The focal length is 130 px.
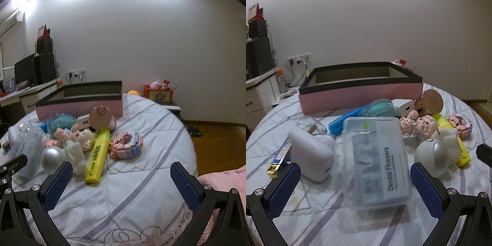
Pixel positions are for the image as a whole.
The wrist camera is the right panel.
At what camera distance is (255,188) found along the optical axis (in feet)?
0.349

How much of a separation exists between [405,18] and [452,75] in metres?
1.083

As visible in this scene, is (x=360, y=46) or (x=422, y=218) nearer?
(x=422, y=218)

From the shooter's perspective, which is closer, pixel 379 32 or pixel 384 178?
pixel 384 178

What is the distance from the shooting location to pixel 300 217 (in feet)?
0.303

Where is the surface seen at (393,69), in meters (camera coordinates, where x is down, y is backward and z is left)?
(-0.181, -0.425, -0.086)

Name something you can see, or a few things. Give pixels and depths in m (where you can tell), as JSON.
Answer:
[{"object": "black tower", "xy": [260, 55], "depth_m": 0.768}, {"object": "smaller black box", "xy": [257, 28]}, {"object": "floss box", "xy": [375, 161], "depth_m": 0.102}, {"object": "white case", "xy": [312, 154], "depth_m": 0.124}]

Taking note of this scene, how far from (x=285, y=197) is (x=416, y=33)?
172.0cm

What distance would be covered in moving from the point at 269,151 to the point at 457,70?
227.0cm

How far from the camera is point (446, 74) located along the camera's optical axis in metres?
1.595

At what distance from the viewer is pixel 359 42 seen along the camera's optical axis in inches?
46.86

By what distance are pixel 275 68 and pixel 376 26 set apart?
115.5 cm

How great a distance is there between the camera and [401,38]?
1244mm

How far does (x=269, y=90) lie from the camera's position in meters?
0.915

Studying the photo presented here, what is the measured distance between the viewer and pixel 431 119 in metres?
0.181

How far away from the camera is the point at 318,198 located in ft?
0.374

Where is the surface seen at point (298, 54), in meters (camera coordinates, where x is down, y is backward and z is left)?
(-0.718, -1.106, 0.710)

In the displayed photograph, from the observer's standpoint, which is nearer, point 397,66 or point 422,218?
point 422,218
